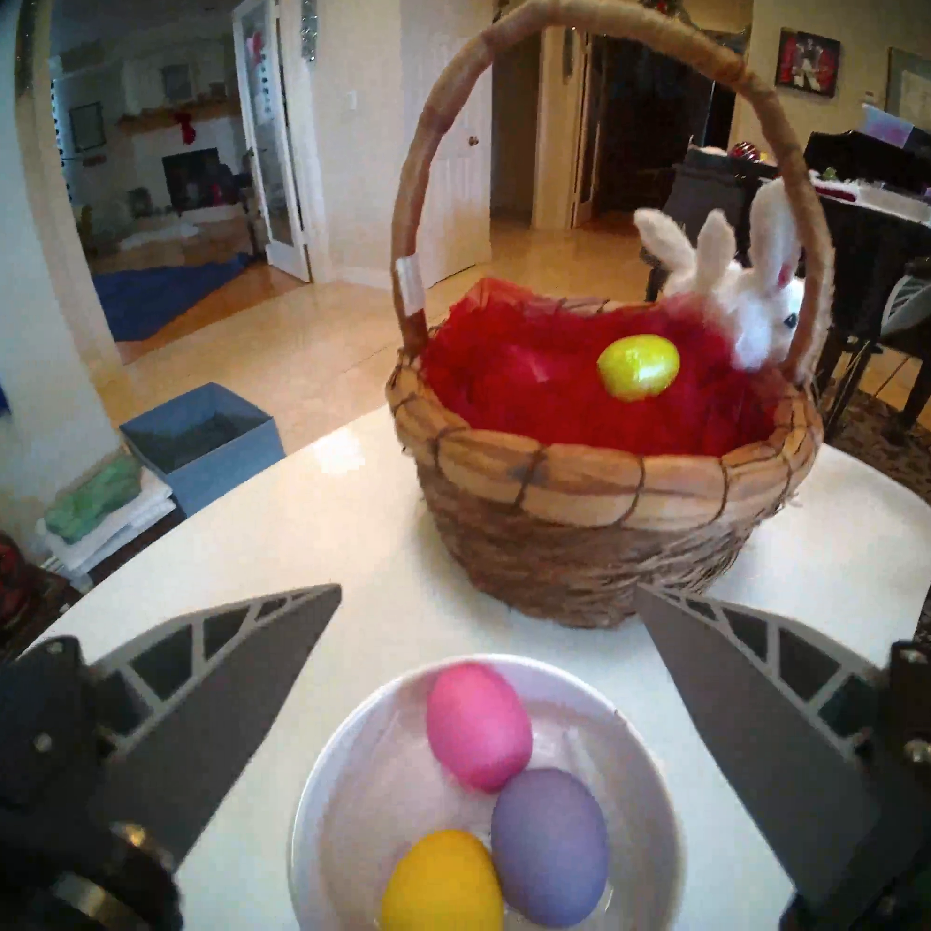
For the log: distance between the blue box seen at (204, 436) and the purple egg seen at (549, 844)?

The actual distance between the blue box seen at (204, 436) and the purple egg seen at (549, 844) is close to 1.594 meters.

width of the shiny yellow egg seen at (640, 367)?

Measured across, the shiny yellow egg seen at (640, 367) comes to 0.043 meters.

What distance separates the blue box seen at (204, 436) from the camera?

The estimated depth of the blue box seen at (204, 436) from the camera is 1.409 meters.

